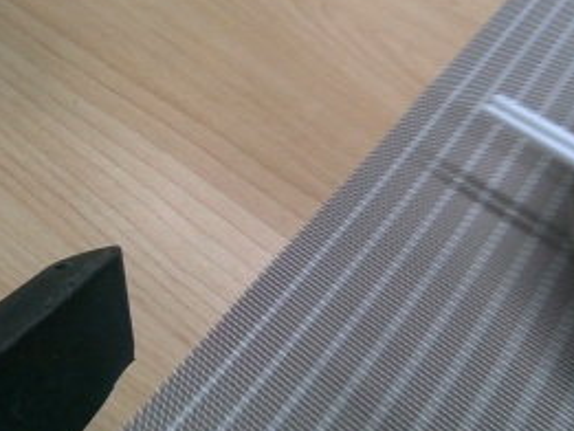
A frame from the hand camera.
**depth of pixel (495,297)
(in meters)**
about 0.17 m

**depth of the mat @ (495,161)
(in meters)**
about 0.21 m

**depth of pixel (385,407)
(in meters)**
about 0.16 m

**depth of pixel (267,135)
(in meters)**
about 0.22 m

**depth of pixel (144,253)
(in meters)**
about 0.19 m

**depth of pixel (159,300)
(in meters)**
about 0.18 m

